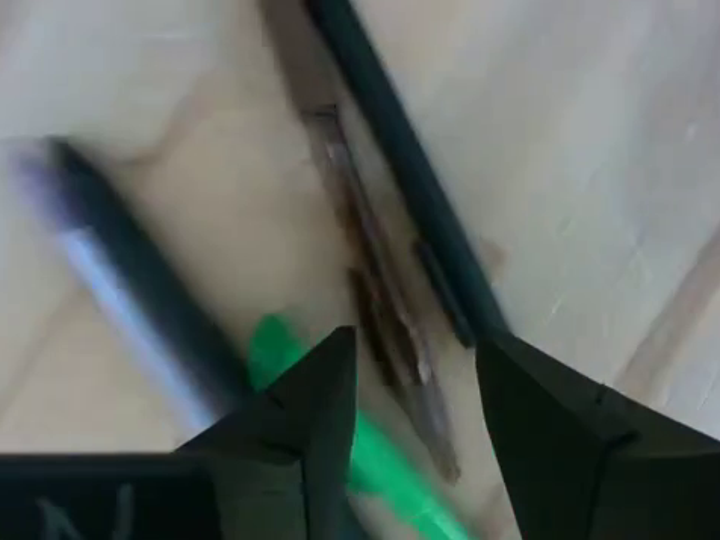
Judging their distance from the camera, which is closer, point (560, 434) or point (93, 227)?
point (560, 434)

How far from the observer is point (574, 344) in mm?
132

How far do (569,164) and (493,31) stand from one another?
0.040 metres

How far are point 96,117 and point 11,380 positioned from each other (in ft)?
0.254

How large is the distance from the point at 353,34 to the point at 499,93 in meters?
0.041

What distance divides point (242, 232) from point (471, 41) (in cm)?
7.7

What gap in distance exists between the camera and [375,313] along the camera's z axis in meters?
0.127

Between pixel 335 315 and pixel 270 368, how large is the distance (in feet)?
0.072

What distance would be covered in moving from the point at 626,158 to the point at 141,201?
12.8 centimetres

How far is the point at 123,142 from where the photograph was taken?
5.23 inches

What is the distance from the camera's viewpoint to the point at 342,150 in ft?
0.409

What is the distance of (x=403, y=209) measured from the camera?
0.411 ft

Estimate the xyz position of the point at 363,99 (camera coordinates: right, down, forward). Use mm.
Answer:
(1, -43, 123)

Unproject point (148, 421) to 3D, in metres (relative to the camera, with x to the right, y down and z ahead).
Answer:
(-0.058, 0.042, 0.138)

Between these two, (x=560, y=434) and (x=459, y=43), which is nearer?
(x=560, y=434)

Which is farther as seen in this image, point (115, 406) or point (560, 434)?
point (115, 406)

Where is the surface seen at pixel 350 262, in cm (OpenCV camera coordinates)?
(-0.2, -0.2, 12.9)

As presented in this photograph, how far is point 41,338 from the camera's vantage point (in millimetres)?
139

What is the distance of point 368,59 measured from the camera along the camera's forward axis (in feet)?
0.403

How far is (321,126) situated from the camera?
4.91 inches

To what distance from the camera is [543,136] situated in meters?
0.127
